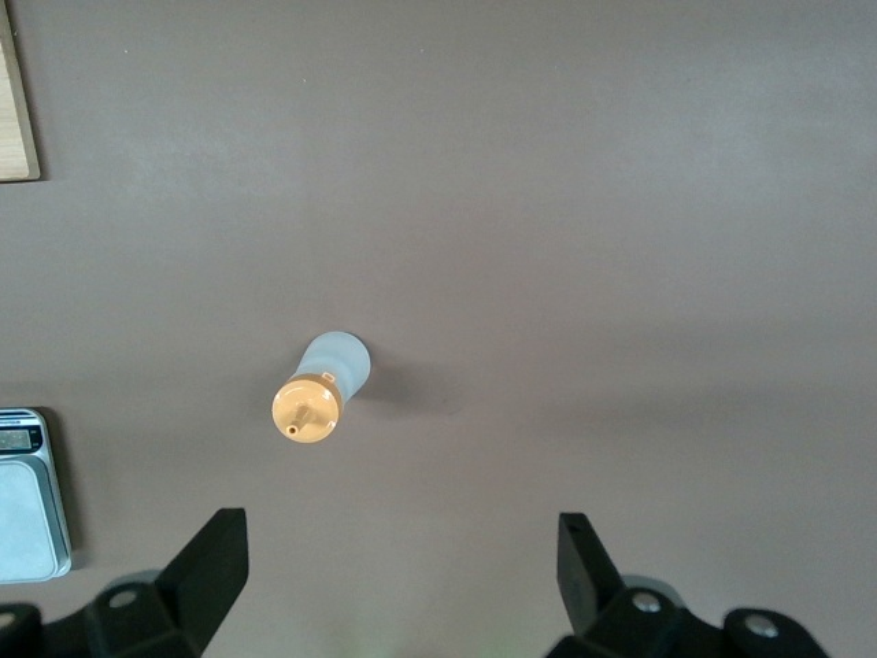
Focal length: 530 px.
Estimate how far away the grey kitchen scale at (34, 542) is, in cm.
60.5
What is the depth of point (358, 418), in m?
0.588
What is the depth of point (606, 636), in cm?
9.3
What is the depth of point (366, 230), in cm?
54.6
